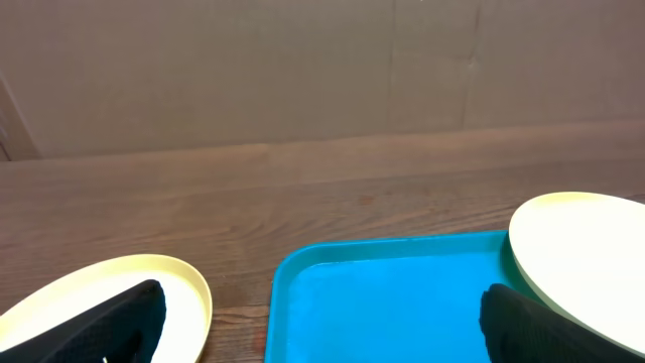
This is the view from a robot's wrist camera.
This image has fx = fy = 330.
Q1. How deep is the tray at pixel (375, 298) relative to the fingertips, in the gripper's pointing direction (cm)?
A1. 14.5 cm

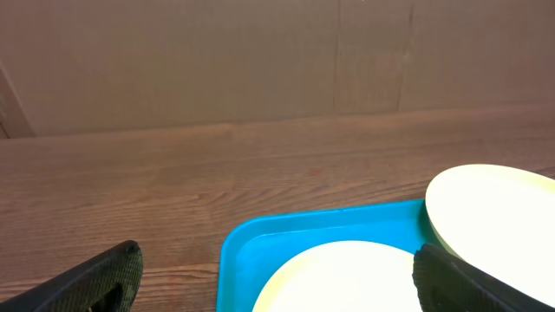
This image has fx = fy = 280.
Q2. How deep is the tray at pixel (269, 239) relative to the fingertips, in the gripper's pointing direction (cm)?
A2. 17.4 cm

